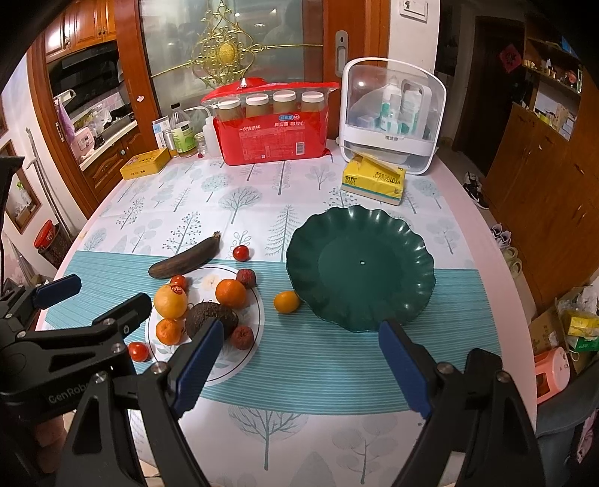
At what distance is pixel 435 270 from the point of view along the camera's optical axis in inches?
13.80

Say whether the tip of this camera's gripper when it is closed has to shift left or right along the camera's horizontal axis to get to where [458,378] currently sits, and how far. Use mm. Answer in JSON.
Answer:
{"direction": "right", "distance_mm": 59}

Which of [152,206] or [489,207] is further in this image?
[489,207]

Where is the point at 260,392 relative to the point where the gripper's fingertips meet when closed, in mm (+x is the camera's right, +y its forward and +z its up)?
(-51, 120, -132)

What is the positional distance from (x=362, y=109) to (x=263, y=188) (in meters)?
0.31

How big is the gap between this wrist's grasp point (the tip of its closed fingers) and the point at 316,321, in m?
0.19

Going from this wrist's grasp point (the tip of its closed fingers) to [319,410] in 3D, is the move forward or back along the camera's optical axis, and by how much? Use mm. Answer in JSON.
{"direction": "forward", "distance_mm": 104}

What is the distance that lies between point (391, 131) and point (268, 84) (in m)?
0.31

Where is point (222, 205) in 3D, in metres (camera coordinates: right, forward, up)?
(-0.169, 0.469, 0.114)

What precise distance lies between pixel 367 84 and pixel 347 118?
111 millimetres

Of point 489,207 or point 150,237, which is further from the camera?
point 489,207

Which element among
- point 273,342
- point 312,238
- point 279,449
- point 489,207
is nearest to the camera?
point 279,449

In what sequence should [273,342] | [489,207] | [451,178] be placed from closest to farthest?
[273,342] → [451,178] → [489,207]

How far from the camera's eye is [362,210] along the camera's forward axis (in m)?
0.41

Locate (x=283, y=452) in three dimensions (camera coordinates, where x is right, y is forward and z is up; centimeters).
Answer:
(-2.0, 19.8, -23.1)

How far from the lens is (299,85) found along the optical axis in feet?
1.39

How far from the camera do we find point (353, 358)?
273 mm

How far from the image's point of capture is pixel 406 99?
0.45m

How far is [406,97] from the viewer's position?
17.55 inches

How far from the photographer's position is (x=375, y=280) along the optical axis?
33.8 cm

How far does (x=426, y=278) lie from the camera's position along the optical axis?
1.040ft

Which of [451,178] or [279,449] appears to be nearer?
[279,449]

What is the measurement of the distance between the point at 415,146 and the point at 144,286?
657 mm

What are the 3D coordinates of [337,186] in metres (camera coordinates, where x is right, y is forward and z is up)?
(0.083, 0.497, 0.161)

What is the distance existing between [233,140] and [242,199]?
0.17 metres

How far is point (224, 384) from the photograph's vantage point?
25.3 centimetres

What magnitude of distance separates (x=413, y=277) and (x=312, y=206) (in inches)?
9.52
